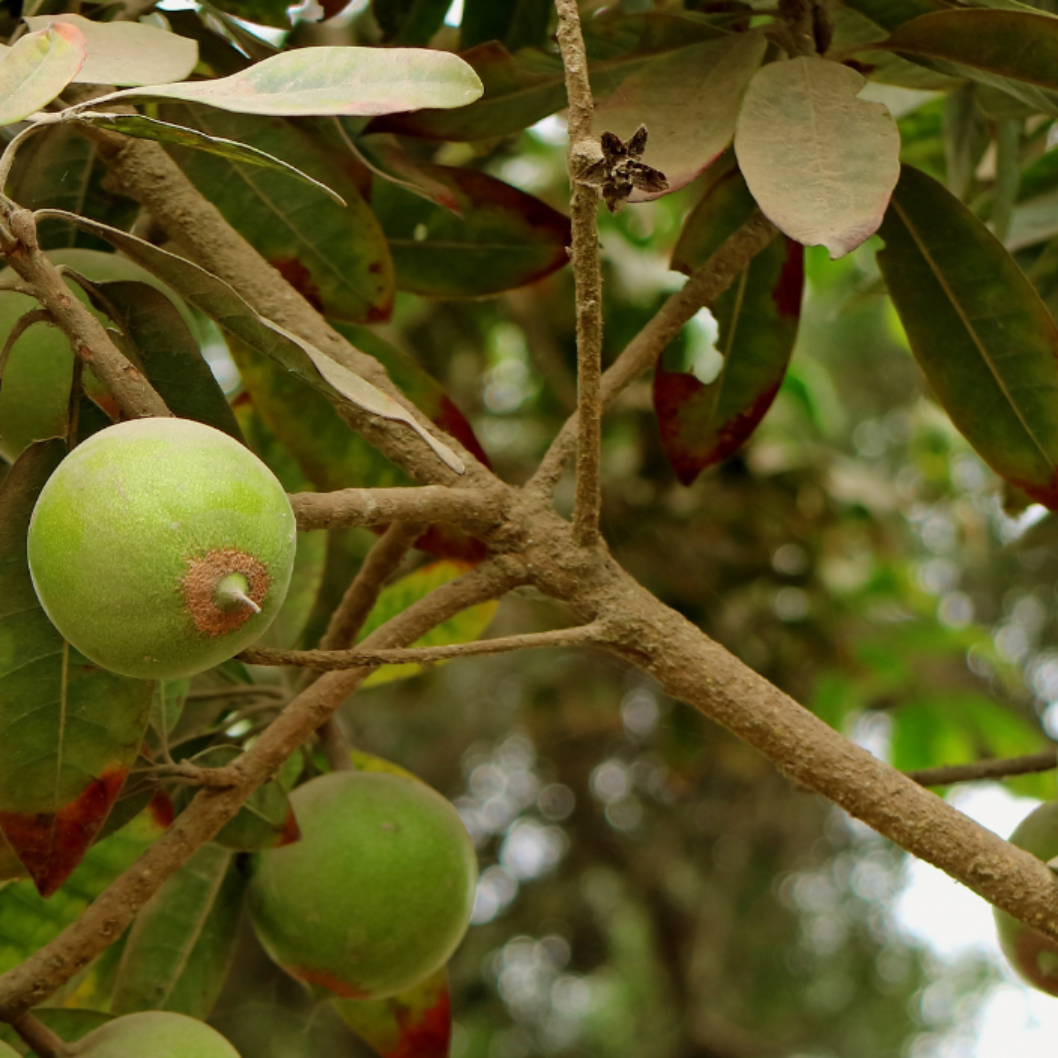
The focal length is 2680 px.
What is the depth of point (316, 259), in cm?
53.5
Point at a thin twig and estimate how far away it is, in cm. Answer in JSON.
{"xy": [583, 256], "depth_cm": 41.9}
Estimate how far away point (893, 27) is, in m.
0.519
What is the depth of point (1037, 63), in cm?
48.1
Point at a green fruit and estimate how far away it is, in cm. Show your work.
Location: (163, 547)
Opposite edges: (30, 564), (296, 532)
Size in the image = sqrt((296 - 30)**2 + (564 - 532)**2) = 268 px
Real size ~ 4.1 cm
Depth = focal length * real size / size in the image = 2680 * 4.1 / 268 = 41.0 cm
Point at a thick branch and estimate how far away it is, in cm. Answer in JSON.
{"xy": [211, 809], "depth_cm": 47.4}
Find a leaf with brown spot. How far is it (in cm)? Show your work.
Location: (39, 699)
Opposite edges: (11, 468), (63, 881)
Size in the image = sqrt((63 - 11)**2 + (881 - 468)**2) = 416 px
Real size ~ 6.9 cm
Depth = focal length * real size / size in the image = 2680 * 6.9 / 416 = 44.5 cm
